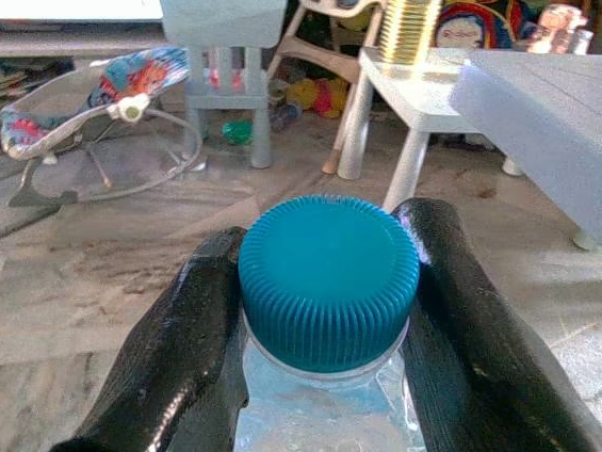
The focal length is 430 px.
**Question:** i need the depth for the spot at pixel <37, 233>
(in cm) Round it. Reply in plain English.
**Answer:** Measured from the camera, the spot at pixel <37, 233> is 122 cm away.

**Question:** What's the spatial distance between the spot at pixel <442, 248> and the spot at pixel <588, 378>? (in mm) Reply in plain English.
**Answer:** The direct distance between the spot at pixel <442, 248> and the spot at pixel <588, 378> works out to 1154 mm.

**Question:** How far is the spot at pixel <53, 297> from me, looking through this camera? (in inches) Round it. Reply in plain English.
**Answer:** The distance from the camera to the spot at pixel <53, 297> is 41 in.

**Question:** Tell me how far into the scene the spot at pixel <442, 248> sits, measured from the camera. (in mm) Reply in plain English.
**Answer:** From the viewpoint of this photo, the spot at pixel <442, 248> is 74 mm away.

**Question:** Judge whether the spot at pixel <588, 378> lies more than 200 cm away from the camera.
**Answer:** no

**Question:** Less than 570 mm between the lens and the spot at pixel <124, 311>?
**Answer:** no

